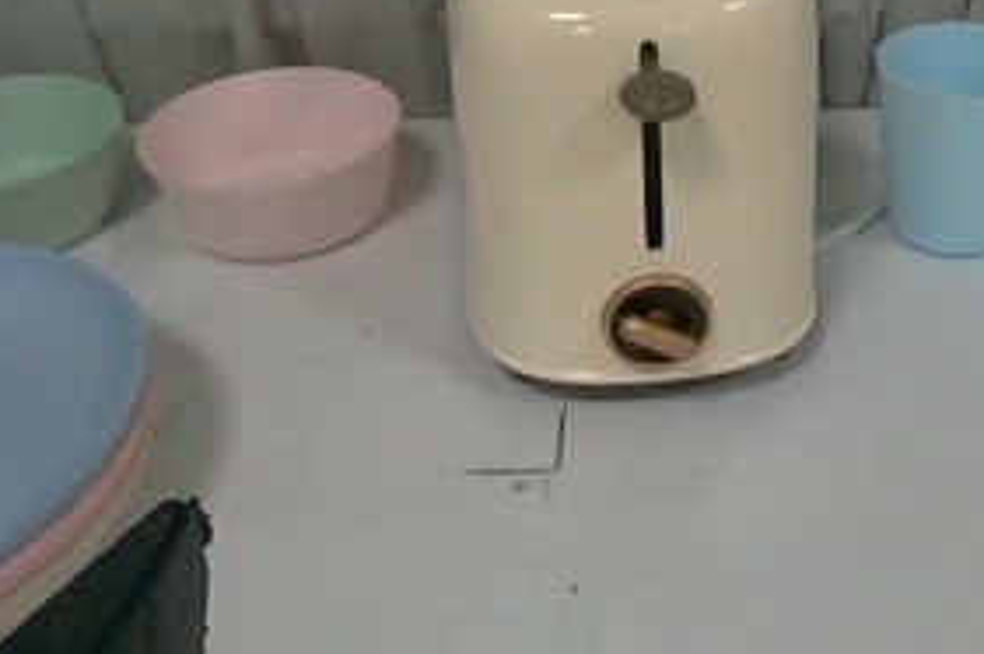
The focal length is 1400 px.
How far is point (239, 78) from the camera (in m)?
0.668
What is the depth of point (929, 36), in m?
0.610
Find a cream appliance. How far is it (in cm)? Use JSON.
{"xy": [632, 82], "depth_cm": 43.3}
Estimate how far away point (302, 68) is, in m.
0.673
